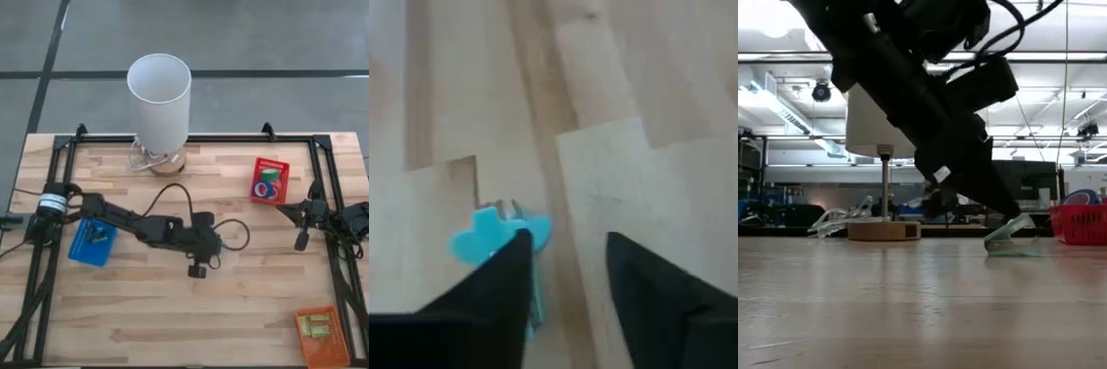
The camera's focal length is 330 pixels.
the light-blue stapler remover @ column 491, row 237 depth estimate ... 134 mm.
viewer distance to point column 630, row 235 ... 146 mm.
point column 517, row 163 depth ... 169 mm.
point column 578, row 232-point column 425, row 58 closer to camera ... Point column 578, row 232.
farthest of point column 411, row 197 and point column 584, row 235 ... Point column 411, row 197.
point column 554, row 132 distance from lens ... 171 mm.
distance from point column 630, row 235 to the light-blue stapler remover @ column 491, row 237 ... 60 mm.
